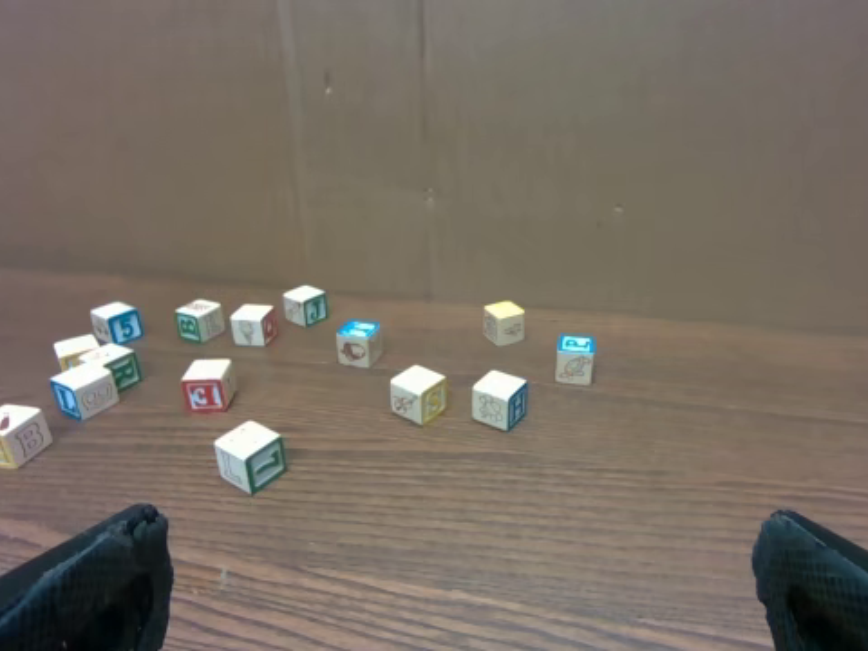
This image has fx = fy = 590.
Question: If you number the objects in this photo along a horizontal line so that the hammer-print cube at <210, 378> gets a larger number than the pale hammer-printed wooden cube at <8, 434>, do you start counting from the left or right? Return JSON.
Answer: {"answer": "left"}

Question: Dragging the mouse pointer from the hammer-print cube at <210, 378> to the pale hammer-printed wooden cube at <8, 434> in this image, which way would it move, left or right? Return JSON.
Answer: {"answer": "left"}

